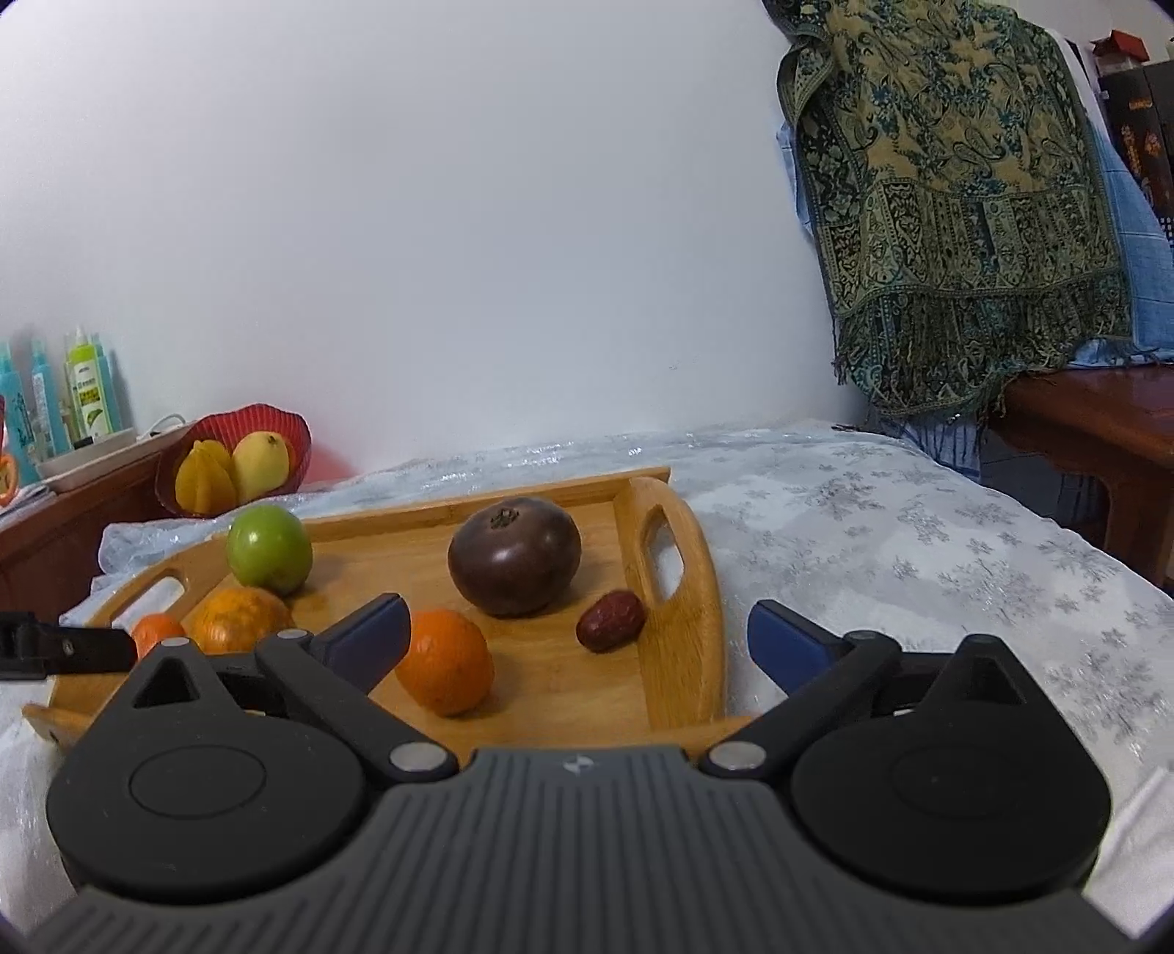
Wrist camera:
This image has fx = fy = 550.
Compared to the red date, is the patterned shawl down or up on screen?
Up
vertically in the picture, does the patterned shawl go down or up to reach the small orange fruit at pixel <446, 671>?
Down
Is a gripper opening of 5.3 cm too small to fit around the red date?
No
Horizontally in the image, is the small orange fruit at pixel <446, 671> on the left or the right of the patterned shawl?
Left
